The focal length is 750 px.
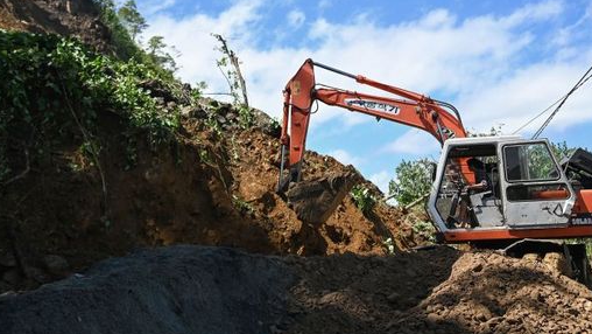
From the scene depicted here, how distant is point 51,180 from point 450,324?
5703mm

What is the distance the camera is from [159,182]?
11.9 metres

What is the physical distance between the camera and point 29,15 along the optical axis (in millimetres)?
16994

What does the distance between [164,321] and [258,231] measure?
5.61 meters

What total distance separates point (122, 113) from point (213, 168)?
1.90 m

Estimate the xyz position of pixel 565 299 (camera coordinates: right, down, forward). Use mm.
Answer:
(3294, 1617, 9045)

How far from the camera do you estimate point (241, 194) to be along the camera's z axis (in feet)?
42.7

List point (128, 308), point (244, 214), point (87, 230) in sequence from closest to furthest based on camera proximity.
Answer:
point (128, 308), point (87, 230), point (244, 214)

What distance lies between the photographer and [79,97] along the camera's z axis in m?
11.2

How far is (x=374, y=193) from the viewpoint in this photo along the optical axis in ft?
53.8

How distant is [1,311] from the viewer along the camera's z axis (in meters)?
6.31

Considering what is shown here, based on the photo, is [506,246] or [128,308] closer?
[128,308]

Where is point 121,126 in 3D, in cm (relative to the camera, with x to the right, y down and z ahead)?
(-270, -63, 1183)

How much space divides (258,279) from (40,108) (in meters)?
4.35

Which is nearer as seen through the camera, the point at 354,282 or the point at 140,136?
the point at 354,282

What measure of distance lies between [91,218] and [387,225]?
6610mm

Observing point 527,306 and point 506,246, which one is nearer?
point 527,306

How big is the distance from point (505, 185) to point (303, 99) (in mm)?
3672

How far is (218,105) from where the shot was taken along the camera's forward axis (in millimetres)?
14954

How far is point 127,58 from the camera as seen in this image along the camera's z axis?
19584 millimetres

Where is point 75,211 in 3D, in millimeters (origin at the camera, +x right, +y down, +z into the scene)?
(-3020, 609, 10525)

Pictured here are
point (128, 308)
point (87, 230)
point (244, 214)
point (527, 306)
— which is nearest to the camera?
point (128, 308)

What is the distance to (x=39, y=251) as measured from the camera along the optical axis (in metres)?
9.82
